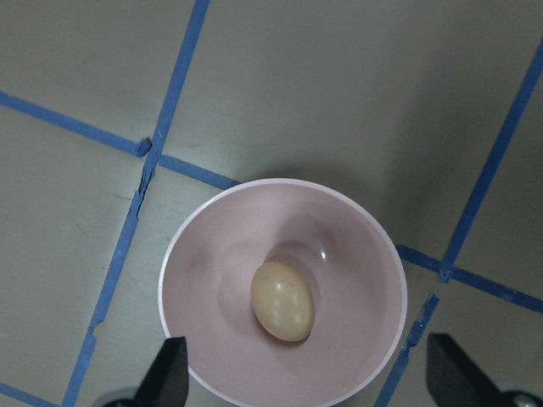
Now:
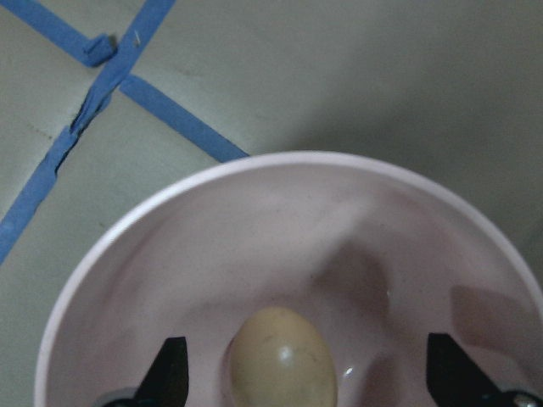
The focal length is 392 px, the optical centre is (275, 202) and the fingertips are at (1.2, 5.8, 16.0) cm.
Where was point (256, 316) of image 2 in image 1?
[259, 269]
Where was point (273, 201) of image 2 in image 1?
[254, 205]
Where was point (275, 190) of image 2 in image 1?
[252, 199]
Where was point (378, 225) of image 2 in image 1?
[309, 210]
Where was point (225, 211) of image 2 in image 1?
[229, 216]
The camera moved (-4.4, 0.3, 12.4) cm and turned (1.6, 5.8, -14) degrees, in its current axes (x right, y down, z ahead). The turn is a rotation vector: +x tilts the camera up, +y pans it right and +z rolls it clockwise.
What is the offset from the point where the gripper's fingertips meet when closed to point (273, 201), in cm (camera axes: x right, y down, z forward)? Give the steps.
In image 1: (254, 205)
Lens distortion: small
Corrected for the turn = (254, 205) rotated by (-1.6, -5.8, 14) degrees = (213, 206)
Parallax in x = 213 - 273 = -60 px
Pixels from centre = 213 - 275 = -62 px
Depth = (focal length * move right - pixels from centre * move ahead) / parallax = (392 * (-4.4) - (-62) * 12.4) / (-60) = (-1724.8 - (-768.8)) / (-60) = -956 / (-60) = 15.9 cm
Right of the camera = (x - centre x) * depth / focal length = (273 - 275) * 15.9 / 392 = -0.1 cm
Down from the camera = (y - centre y) * depth / focal length = (201 - 202) * 15.9 / 392 = 0.0 cm
Offset = (right, down, depth) - fingertips = (-0.1, 0.0, 15.9) - (1.2, 5.8, 16.0) = (-1.3, -5.8, -0.1) cm
Would closing now pinch that exact spot? no
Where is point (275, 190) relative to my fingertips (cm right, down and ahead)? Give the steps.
In image 1: (252, 199)
Lens distortion: small
Corrected for the turn = (252, 199) rotated by (-1.6, -5.8, 14) degrees = (212, 199)
Parallax in x = 212 - 275 = -63 px
Pixels from centre = 212 - 275 = -63 px
Depth = (focal length * move right - pixels from centre * move ahead) / parallax = (392 * (-4.4) - (-63) * 12.4) / (-63) = (-1724.8 - (-781.2)) / (-63) = -943.6 / (-63) = 15.0 cm
Right of the camera = (x - centre x) * depth / focal length = (275 - 275) * 15.0 / 392 = 0.0 cm
Down from the camera = (y - centre y) * depth / focal length = (190 - 202) * 15.0 / 392 = -0.5 cm
Offset = (right, down, depth) - fingertips = (0.0, -0.5, 15.0) - (1.2, 5.8, 16.0) = (-1.2, -6.3, -1.0) cm
Would closing now pinch that exact spot? no
